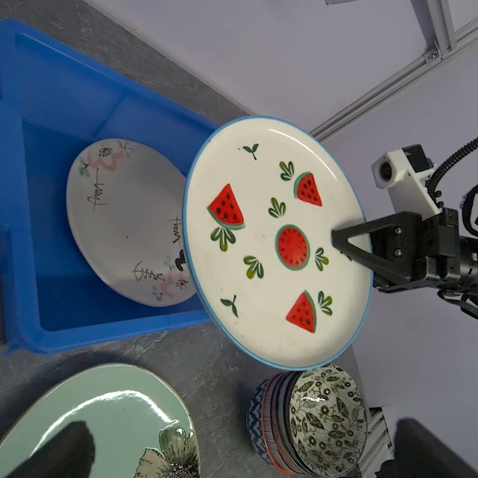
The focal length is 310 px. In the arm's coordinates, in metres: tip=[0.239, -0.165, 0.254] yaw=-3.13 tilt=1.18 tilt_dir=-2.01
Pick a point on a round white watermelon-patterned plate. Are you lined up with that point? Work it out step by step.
Round white watermelon-patterned plate: pixel (268, 198)
Spot straight below the gripper: (15, 450)
Gap right in the image ≈ 0.093 m
Gap up in the image ≈ 0.178 m
Image right, in the arm's axes = (cos(yaw), sin(yaw)) = (cos(-3.13), sin(-3.13)) = (-1.000, -0.012)
Image up, in the arm's axes = (-sin(yaw), cos(yaw)) = (0.012, -1.000)
Move = gap right * image right + gap up * image up = 0.093 * (-1.000, -0.012) + 0.178 * (0.012, -1.000) = (-0.091, -0.179) m
Goal = tip + move = (0.239, -0.165) + (-0.091, -0.179) = (0.148, -0.344) m
Length of the move = sqrt((-0.091)^2 + (-0.179)^2) = 0.201 m
Lined up (within 0.02 m)? 0.201 >= 0.02, so no
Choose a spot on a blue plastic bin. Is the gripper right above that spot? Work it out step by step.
Blue plastic bin: pixel (61, 104)
Spot straight below the gripper: (15, 450)
Gap right in the image ≈ -0.055 m (measured parallel to the ground, though from here the point appears right of the landing spot)
Gap up in the image ≈ 0.292 m
Image right, in the arm's axes = (cos(yaw), sin(yaw)) = (cos(-3.13), sin(-3.13)) = (-1.000, -0.012)
Image up, in the arm's axes = (-sin(yaw), cos(yaw)) = (0.012, -1.000)
Move = gap right * image right + gap up * image up = -0.055 * (-1.000, -0.012) + 0.292 * (0.012, -1.000) = (0.059, -0.291) m
Goal = tip + move = (0.239, -0.165) + (0.059, -0.291) = (0.298, -0.456) m
Length of the move = sqrt(0.059^2 + (-0.291)^2) = 0.297 m
Lined up (within 0.02 m)? 0.297 >= 0.02, so no
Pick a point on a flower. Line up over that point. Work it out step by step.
Flower: pixel (169, 474)
Spot straight below the gripper: (15, 450)
Gap right in the image ≈ 0.151 m
Gap up in the image ≈ -0.021 m
Image right, in the arm's axes = (cos(yaw), sin(yaw)) = (cos(-3.13), sin(-3.13)) = (-1.000, -0.012)
Image up, in the arm's axes = (-sin(yaw), cos(yaw)) = (0.012, -1.000)
Move = gap right * image right + gap up * image up = 0.151 * (-1.000, -0.012) + (-0.021) * (0.012, -1.000) = (-0.151, 0.019) m
Goal = tip + move = (0.239, -0.165) + (-0.151, 0.019) = (0.088, -0.146) m
Length of the move = sqrt((-0.151)^2 + 0.019^2) = 0.152 m
Lined up already (within 0.02 m)? 0.152 >= 0.02, so no
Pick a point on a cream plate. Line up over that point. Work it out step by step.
Cream plate: pixel (124, 188)
Spot straight below the gripper: (15, 450)
Gap right in the image ≈ 0.033 m
Gap up in the image ≈ 0.254 m
Image right, in the arm's axes = (cos(yaw), sin(yaw)) = (cos(-3.13), sin(-3.13)) = (-1.000, -0.012)
Image up, in the arm's axes = (-sin(yaw), cos(yaw)) = (0.012, -1.000)
Move = gap right * image right + gap up * image up = 0.033 * (-1.000, -0.012) + 0.254 * (0.012, -1.000) = (-0.030, -0.254) m
Goal = tip + move = (0.239, -0.165) + (-0.030, -0.254) = (0.209, -0.419) m
Length of the move = sqrt((-0.030)^2 + (-0.254)^2) = 0.256 m
Lined up already (within 0.02 m)? 0.256 >= 0.02, so no
